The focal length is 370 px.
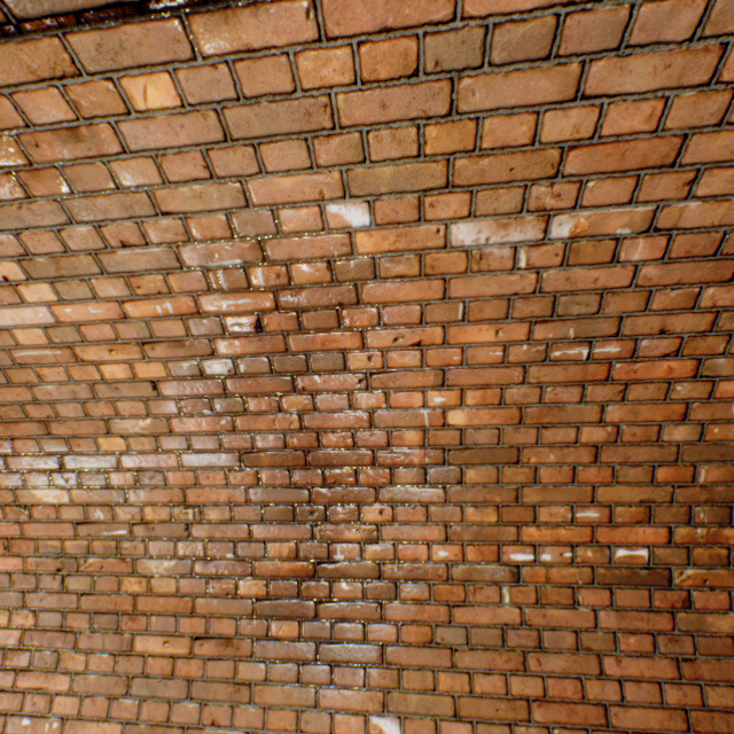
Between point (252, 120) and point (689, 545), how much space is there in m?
2.29

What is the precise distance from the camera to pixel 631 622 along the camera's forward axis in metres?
1.59

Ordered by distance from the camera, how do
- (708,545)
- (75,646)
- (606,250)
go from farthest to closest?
(75,646) > (708,545) > (606,250)

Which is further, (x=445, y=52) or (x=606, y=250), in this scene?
(x=606, y=250)

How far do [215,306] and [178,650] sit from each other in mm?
1704

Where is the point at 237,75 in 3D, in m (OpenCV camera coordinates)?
(-0.33, -0.74, 0.93)

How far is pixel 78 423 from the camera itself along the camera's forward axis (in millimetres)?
1745

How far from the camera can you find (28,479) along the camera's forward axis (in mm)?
1870

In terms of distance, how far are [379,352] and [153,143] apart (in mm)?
976

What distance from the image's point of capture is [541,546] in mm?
1634

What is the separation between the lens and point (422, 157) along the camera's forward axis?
1.05m

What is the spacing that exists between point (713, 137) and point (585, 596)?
1.75m

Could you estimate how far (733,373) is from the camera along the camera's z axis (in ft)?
4.51

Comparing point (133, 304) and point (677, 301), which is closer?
point (677, 301)

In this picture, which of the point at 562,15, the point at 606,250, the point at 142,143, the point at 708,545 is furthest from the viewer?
the point at 708,545

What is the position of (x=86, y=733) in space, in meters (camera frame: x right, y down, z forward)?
(-1.34, 1.76, 1.76)

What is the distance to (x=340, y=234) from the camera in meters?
1.22

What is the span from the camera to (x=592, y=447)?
5.04 feet

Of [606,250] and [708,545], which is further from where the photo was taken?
[708,545]

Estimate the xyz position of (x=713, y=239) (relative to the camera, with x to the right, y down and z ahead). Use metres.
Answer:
(1.09, -0.40, 1.15)

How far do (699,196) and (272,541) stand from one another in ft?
6.85

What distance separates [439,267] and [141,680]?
237cm

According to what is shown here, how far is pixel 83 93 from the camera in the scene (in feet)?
3.20
